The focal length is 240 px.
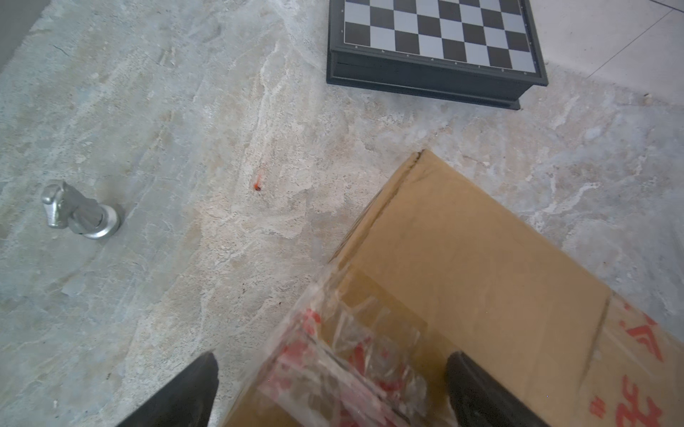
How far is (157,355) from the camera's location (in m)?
0.192

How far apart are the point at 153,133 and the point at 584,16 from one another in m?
0.530

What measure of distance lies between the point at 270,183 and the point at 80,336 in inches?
7.51

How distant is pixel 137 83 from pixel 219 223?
16.9 centimetres

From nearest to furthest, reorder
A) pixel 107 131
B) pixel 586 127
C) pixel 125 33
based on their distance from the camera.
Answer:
pixel 107 131
pixel 125 33
pixel 586 127

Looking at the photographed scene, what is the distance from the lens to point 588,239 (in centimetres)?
27.0

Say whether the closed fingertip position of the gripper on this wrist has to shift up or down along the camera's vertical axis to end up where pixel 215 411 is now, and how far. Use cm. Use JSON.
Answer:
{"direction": "down", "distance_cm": 8.5}

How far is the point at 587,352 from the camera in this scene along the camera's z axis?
0.103 m

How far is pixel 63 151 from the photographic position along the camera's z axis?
221 mm

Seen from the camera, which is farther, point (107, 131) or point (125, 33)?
point (125, 33)

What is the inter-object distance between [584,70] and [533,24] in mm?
134

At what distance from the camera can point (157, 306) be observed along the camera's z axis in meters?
0.201

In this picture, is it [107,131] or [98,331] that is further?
[107,131]

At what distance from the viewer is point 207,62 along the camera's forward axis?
0.263m

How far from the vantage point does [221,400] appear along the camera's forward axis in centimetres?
19.0

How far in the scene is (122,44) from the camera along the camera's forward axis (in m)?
0.256

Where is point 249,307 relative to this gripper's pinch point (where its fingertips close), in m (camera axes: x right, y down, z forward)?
(-0.069, 0.014, 0.115)

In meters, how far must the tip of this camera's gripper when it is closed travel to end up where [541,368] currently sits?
0.088

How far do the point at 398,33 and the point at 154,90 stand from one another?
264mm

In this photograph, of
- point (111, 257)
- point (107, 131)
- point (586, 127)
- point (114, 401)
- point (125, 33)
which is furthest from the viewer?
point (586, 127)

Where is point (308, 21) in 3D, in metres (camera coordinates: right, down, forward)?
(-0.027, -0.239, 0.296)

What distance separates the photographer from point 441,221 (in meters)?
0.105

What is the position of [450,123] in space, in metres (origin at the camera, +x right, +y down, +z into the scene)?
(0.145, -0.117, 0.285)

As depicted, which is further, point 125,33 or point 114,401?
point 125,33

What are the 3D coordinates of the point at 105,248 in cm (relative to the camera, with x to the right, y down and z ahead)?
(-19.4, 1.6, 20.6)

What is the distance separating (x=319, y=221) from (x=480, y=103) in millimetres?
249

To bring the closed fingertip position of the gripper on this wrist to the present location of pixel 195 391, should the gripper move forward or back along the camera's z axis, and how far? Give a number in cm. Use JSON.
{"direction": "back", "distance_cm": 1.7}
